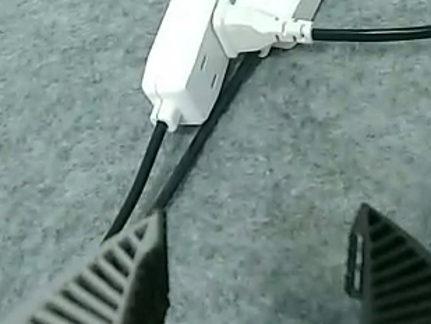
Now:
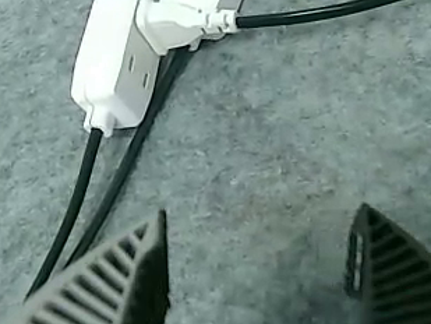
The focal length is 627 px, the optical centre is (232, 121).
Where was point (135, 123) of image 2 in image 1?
[199, 122]
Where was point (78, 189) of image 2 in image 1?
[139, 179]
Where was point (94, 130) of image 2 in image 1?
[159, 123]
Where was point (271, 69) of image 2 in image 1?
[340, 83]
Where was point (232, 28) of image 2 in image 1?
[307, 39]
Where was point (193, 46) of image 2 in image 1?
[263, 53]
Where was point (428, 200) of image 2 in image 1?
out of view
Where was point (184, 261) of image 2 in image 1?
[237, 264]
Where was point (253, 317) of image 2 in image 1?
out of view
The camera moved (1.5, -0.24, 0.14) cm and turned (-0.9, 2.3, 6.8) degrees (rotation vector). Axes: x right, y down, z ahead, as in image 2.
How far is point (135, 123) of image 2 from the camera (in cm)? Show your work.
Match in image 1: (199, 122)
Lens distortion: small
Corrected for the turn = (199, 122) rotated by (0.9, -2.3, -6.8) degrees = (174, 118)
Disparity in x = 174 - 135 = 39 px
Pixels from centre = 174 - 232 = -58 px
Depth = (focal length × move right - pixels from centre × move ahead) / disparity = (627 × 1.5 - (-58) × 0.14) / 39 = (940.5 - (-8.12)) / 39 = 948.62 / 39 = 24.3 cm
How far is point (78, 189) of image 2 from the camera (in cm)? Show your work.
Match in image 1: (139, 179)
Lens distortion: small
Corrected for the turn = (139, 179) rotated by (0.9, -2.3, -6.8) degrees = (120, 182)
Disparity in x = 120 - 78 = 42 px
Pixels from centre = 120 - 232 = -112 px
Depth = (focal length × move right - pixels from centre × move ahead) / disparity = (627 × 1.5 - (-112) × 0.14) / 42 = (940.5 - (-15.68)) / 42 = 956.18 / 42 = 22.8 cm
